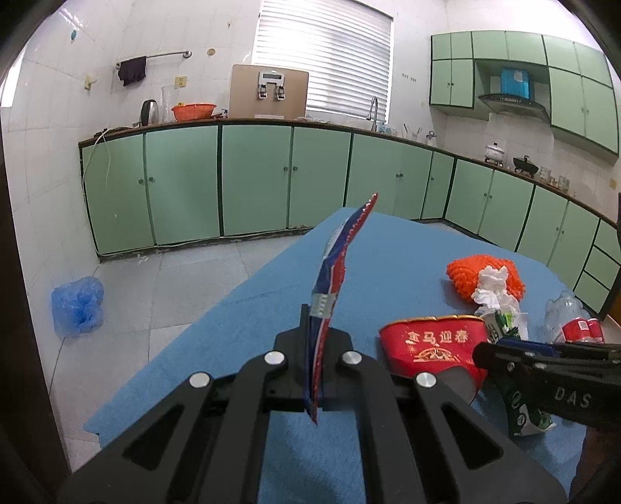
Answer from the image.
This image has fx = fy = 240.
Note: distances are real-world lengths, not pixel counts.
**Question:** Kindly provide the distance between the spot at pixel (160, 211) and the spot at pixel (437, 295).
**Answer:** 140.3 cm.

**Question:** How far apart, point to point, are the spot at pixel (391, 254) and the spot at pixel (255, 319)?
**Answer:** 23.6 cm.

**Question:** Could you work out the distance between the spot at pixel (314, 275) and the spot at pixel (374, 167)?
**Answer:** 158.4 cm.

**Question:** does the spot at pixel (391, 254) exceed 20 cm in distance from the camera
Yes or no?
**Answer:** Yes.

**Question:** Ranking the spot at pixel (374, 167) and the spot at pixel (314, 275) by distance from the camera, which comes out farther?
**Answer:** The spot at pixel (374, 167).

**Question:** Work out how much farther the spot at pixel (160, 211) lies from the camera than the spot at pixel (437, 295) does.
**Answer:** 89.1 cm.

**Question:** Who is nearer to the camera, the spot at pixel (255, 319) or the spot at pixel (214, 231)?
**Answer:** The spot at pixel (255, 319).

